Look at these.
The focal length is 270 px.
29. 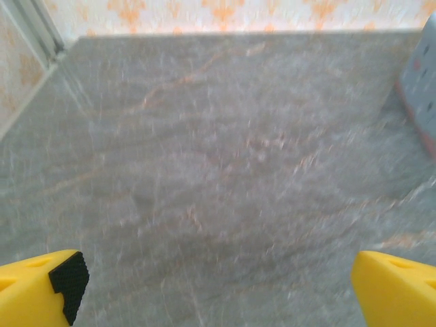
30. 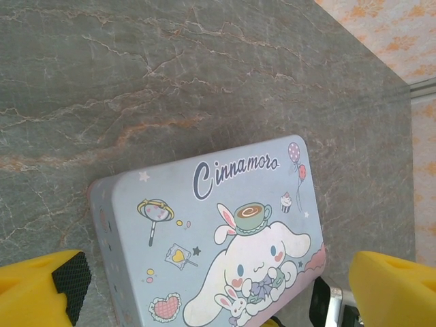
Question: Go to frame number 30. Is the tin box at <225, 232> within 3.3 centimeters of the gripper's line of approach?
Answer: no

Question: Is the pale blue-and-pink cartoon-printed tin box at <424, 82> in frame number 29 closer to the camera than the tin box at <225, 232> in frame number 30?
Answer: no

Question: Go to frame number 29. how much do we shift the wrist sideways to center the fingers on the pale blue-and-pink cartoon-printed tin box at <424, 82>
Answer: right: 19.1 centimeters

